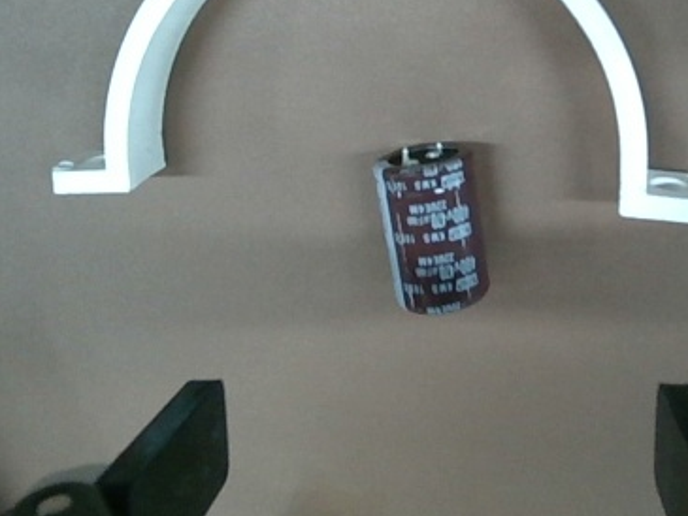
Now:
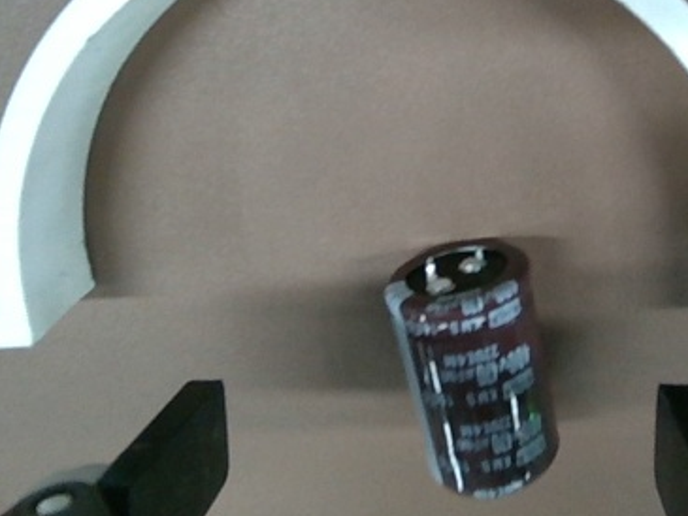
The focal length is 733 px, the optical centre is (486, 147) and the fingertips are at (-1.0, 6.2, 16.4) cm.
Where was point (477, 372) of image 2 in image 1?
[431, 218]
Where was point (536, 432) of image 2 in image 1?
[471, 269]
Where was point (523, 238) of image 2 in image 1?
[471, 143]
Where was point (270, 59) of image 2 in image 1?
[304, 7]
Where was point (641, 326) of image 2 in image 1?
[551, 211]
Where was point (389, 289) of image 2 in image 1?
[376, 164]
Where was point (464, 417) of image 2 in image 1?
[421, 251]
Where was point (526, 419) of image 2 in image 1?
[464, 258]
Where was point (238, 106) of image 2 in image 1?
[279, 39]
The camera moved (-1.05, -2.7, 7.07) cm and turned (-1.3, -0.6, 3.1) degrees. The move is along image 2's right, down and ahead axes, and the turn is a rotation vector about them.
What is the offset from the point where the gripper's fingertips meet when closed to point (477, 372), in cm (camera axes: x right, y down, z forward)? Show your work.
In image 1: (431, 218)
Lens distortion: small
With the camera's turn undone = (431, 218) rotated by (1.3, 0.6, -3.1) degrees = (442, 204)
Disparity in y = 204 - 372 = -168 px
Pixels from centre = 204 - 147 = 57 px
Depth = (focal length * move down - pixels from centre * move ahead) / disparity = (733 * (-2.7) - 57 * 7.07) / (-168) = (-1979.1 - 402.99) / (-168) = -2382.09 / (-168) = 14.2 cm
Right of the camera = (x - centre x) * depth / focal length = (477 - 486) * 14.2 / 733 = -0.2 cm
Down from the camera = (y - centre y) * depth / focal length = (372 - 147) * 14.2 / 733 = 4.4 cm
Offset = (right, down, depth) - fingertips = (-0.2, 4.4, 14.2) - (-1.0, 6.2, 16.4) = (0.8, -1.8, -2.2) cm
Between the fingers? no
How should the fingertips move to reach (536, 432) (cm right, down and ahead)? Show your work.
In image 1: (471, 269)
Lens distortion: small
With the camera's turn undone = (471, 269) rotated by (1.3, 0.6, -3.1) degrees = (485, 252)
Disparity in y = 252 - 432 = -180 px
Pixels from centre = 252 - 147 = 105 px
Depth = (focal length * move down - pixels from centre * move ahead) / disparity = (733 * (-2.7) - 105 * 7.07) / (-180) = (-1979.1 - 742.35) / (-180) = -2721.45 / (-180) = 15.1 cm
Right of the camera = (x - centre x) * depth / focal length = (536 - 486) * 15.1 / 733 = 1.0 cm
Down from the camera = (y - centre y) * depth / focal length = (432 - 147) * 15.1 / 733 = 5.9 cm
Offset = (right, down, depth) - fingertips = (1.0, 5.9, 15.1) - (-1.0, 6.2, 16.4) = (2.0, -0.3, -1.3) cm
Between the fingers? maybe
